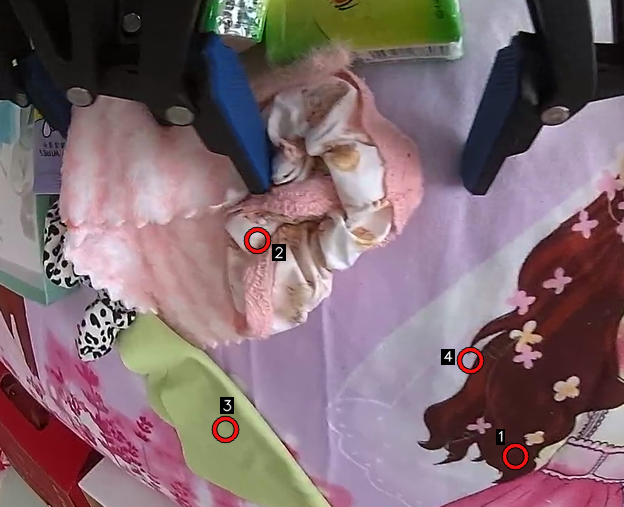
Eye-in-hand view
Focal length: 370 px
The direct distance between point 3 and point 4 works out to 14.9 cm.
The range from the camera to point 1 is 13.9 cm.
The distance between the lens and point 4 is 13.6 cm.
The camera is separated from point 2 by 12.4 cm.
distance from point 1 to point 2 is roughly 15.4 cm
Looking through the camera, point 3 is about 20.1 cm away.
